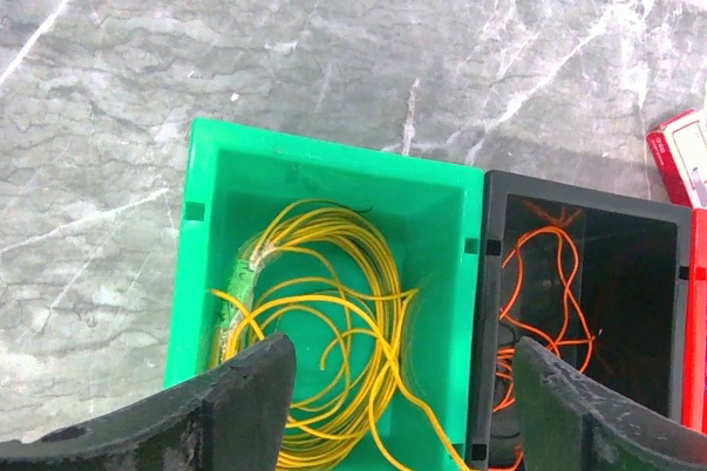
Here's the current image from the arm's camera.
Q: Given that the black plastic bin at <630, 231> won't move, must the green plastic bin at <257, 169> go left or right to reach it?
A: right
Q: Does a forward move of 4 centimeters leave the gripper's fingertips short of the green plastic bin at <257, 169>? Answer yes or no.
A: Yes.
